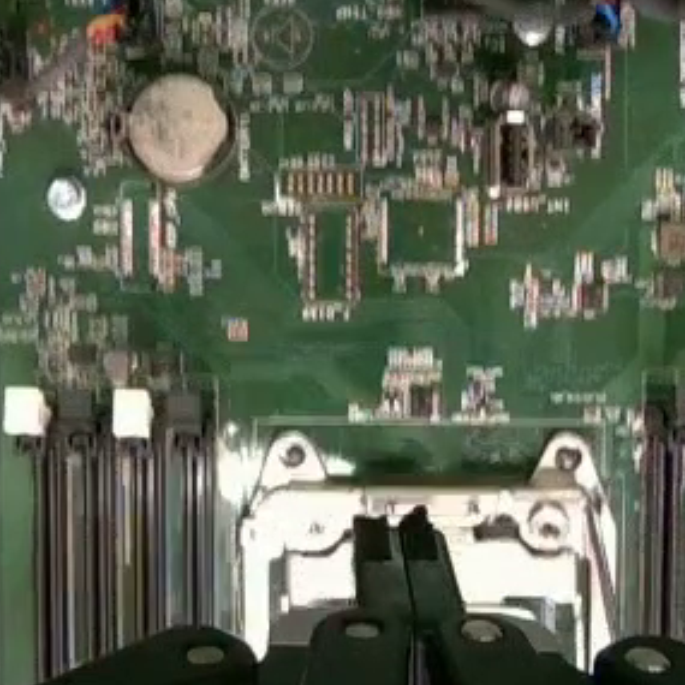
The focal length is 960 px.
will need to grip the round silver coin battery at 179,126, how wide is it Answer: 2.1cm.
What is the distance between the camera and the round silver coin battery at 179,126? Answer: 18.7cm.
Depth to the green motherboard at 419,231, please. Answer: 19.2cm.
